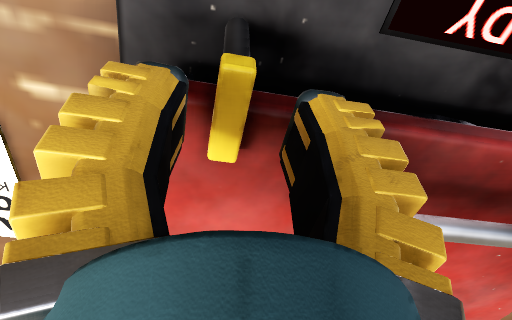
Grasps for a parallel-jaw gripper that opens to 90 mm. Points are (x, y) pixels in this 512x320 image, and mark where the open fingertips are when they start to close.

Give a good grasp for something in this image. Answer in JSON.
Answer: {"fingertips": [[187, 99], [270, 112]]}

